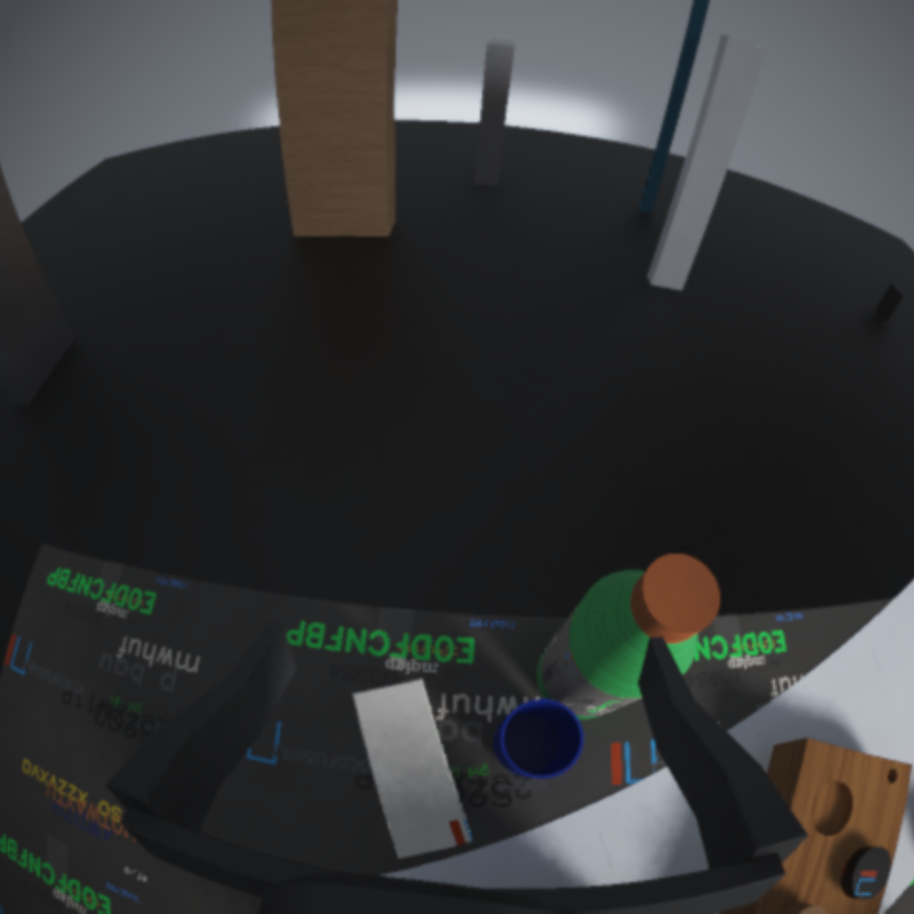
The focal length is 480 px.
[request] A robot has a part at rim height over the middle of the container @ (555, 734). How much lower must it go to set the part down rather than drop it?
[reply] about 49 millimetres
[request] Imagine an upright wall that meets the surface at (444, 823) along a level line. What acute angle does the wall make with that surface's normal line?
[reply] about 0°
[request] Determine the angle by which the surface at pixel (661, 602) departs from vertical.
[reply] about 90°
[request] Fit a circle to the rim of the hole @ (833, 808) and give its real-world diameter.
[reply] about 36 millimetres
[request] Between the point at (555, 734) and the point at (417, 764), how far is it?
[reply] about 114 millimetres
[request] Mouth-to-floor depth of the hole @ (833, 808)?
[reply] about 8 millimetres
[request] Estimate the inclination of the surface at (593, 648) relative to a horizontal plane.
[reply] about 64°
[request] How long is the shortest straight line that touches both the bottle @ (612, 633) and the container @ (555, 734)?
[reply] about 6 millimetres
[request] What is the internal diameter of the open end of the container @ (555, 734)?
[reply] about 37 millimetres
